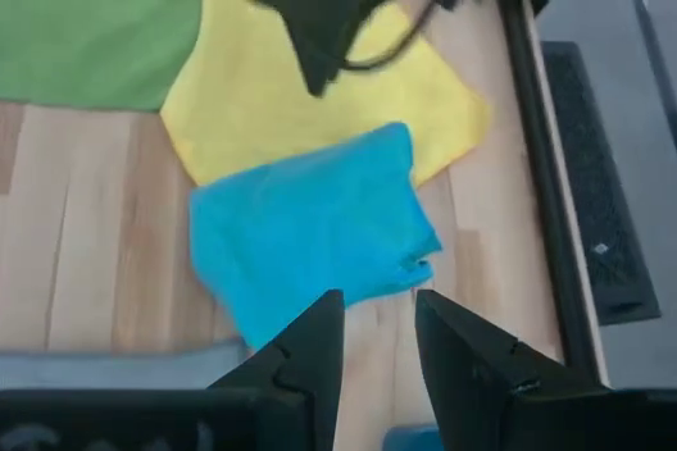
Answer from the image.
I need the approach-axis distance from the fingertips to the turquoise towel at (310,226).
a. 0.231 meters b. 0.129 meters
a. 0.231 meters
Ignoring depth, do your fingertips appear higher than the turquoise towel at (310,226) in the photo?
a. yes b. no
b. no
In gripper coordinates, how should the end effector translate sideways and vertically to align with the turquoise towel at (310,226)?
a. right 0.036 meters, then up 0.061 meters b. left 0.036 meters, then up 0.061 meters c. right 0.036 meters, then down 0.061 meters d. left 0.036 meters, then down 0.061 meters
d. left 0.036 meters, then down 0.061 meters
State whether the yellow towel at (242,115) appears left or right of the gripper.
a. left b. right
a. left
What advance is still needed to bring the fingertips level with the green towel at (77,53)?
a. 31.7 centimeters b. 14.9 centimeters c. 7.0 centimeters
a. 31.7 centimeters
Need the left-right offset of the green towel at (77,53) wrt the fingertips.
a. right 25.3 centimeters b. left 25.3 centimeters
b. left 25.3 centimeters
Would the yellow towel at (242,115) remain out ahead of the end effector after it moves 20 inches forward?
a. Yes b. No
b. No
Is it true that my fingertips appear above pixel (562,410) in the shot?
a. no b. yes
b. yes
